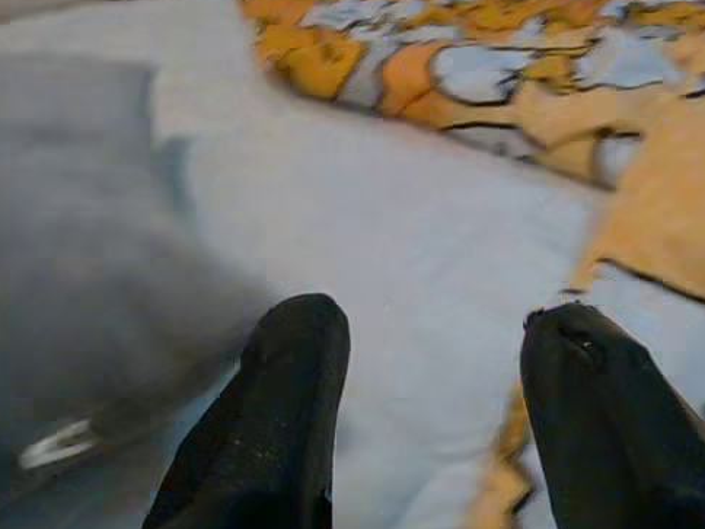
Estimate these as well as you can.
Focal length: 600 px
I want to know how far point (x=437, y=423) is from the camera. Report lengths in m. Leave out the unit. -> 0.32
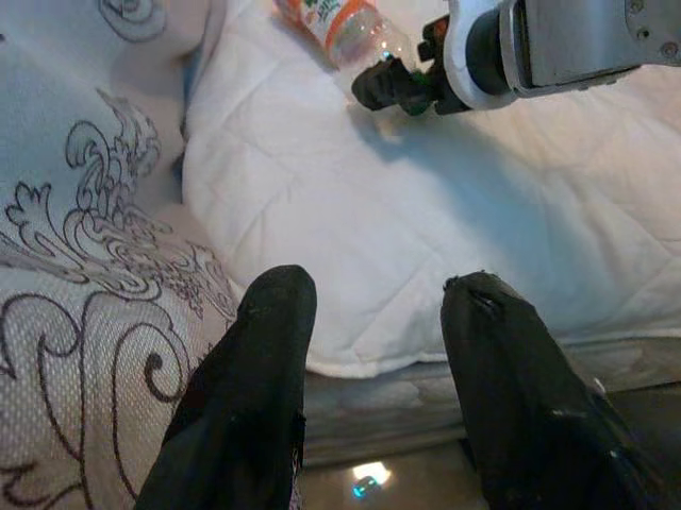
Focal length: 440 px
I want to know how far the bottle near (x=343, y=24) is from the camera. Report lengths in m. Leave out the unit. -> 0.32
